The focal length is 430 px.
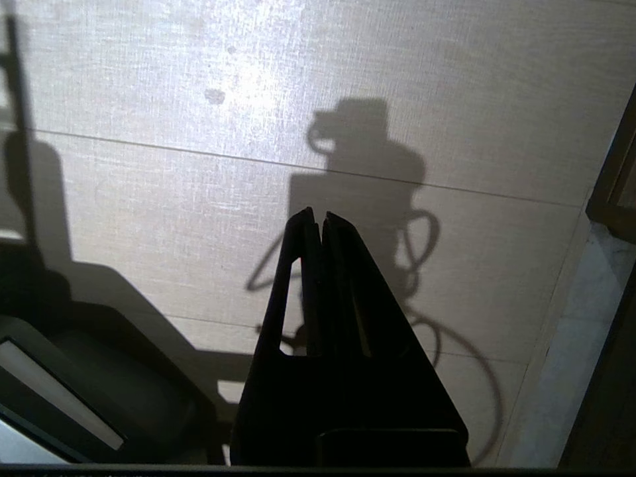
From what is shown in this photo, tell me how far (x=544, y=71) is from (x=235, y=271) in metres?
0.381

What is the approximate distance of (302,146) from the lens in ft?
1.478

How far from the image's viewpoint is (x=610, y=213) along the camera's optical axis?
455mm

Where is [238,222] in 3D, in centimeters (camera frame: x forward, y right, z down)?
(46.9, -8.9, -1.8)

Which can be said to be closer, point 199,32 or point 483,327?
point 199,32

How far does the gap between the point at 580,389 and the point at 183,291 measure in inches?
19.83

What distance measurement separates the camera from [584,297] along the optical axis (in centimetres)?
51.7

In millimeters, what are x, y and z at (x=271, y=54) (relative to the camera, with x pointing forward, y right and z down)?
(424, -48, -183)

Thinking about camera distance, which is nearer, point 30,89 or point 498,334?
point 30,89

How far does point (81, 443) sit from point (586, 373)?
1.846 feet

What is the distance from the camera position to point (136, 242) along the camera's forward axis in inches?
18.46

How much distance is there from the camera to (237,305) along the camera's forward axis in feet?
1.625

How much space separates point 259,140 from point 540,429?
50.5 centimetres

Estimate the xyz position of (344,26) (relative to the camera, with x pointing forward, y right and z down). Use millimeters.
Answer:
(421, 25, -207)

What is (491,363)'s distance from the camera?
53.3 centimetres

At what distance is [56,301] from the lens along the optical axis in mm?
484

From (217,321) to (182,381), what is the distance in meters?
0.097

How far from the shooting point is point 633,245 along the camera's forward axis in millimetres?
505

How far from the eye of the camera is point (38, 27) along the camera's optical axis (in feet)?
1.323

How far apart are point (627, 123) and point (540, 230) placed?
131mm
